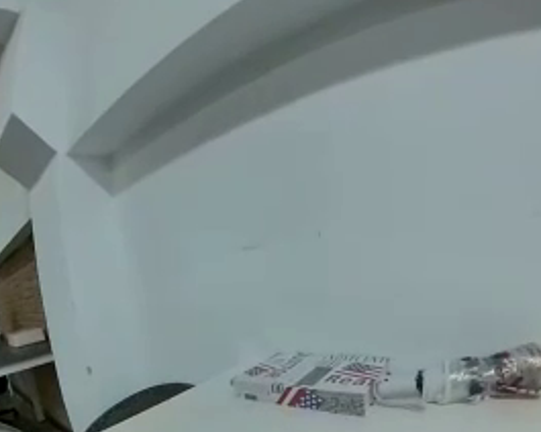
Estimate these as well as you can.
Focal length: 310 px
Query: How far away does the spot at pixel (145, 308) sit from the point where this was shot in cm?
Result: Approx. 93.6 cm.
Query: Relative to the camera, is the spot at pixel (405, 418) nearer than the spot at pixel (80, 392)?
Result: Yep.
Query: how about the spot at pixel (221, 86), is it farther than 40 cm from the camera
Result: Yep.
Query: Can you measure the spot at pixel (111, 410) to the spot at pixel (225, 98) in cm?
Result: Approx. 98.0 cm.
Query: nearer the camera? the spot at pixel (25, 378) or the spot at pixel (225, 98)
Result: The spot at pixel (225, 98).
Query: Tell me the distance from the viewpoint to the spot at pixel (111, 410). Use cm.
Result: Approx. 77.6 cm.
